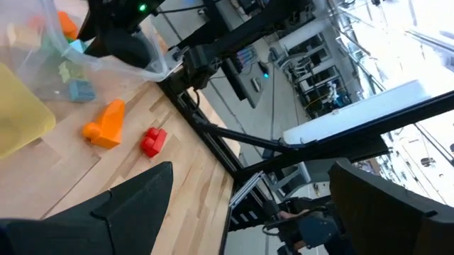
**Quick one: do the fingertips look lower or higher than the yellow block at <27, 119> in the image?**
lower

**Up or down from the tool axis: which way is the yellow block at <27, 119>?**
down

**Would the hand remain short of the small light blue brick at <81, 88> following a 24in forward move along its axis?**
nope

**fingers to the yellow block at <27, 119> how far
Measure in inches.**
13.5in

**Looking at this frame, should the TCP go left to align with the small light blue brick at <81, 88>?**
yep

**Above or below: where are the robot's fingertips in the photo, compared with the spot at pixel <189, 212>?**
above

